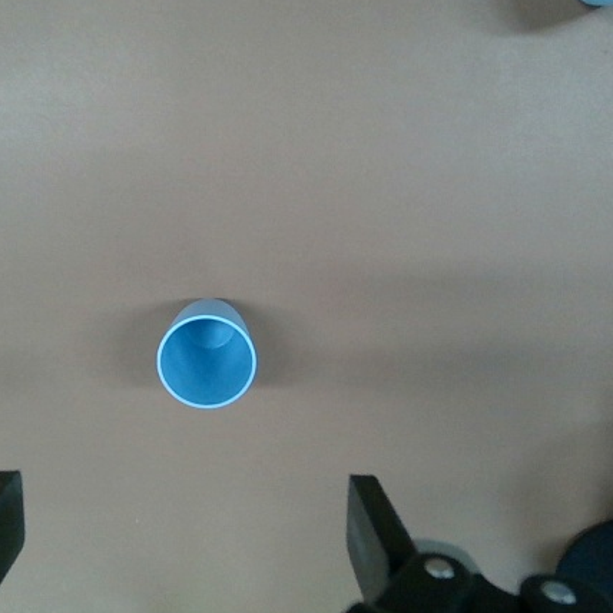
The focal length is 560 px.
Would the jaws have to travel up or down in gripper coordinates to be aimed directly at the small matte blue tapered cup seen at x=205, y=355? down
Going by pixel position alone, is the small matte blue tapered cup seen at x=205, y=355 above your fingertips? yes
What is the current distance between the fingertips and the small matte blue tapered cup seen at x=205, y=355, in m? 0.363
